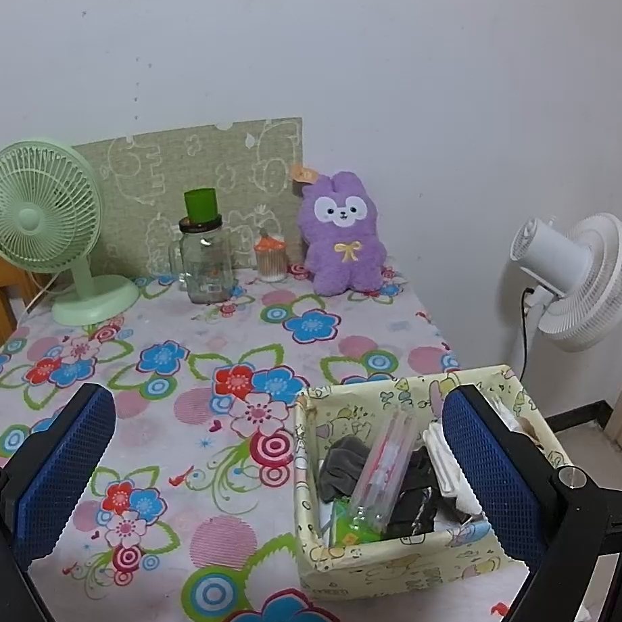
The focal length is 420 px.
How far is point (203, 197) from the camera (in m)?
0.63
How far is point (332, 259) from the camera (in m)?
0.67
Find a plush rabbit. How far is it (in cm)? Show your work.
Location: (344, 234)
Edge pixels: (304, 239), (377, 229)
Size in the image = sqrt((377 - 304)^2 + (239 - 229)^2) = 74 px
Physical size ≈ 12.5 cm
Depth = focal length * physical size / size in the image = 420 * 12.5 / 74 = 70.9 cm
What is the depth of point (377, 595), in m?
0.24
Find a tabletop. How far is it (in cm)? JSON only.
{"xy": [174, 384], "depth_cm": 50.1}
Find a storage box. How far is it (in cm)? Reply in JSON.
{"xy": [390, 560], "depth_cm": 19.3}
